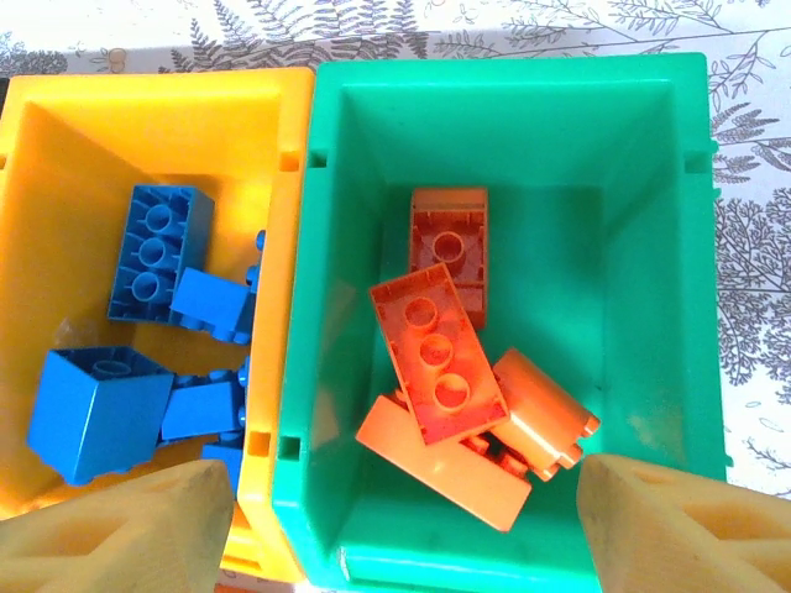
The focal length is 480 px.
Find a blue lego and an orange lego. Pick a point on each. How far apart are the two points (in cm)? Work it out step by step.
Blue lego: at (103, 395), depth: about 16.6 cm
Orange lego: at (454, 395), depth: about 16.9 cm
Difference across the image: about 12.2 cm
Depth difference = 16.9 - 16.6 = 0.3 cm
Total distance = sqrt(difference across the image^2 + depth difference^2) = sqrt(12.2^2 + 0.3^2) = 12.2 cm
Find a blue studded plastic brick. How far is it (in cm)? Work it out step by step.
Location: (168, 222)
Opposite edges: (148, 320), (177, 187)
Size in the image = sqrt((177 - 148)^2 + (320 - 187)^2) = 136 px
Actual size: about 6.3 cm
Distance from the camera = focal length * actual size / size in the image = 480 * 6.3 / 136 = 22.2 cm
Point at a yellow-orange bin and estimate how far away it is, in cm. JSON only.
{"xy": [83, 138], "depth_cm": 19.8}
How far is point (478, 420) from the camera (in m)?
0.17
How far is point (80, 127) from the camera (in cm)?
19.2
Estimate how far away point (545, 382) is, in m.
0.18
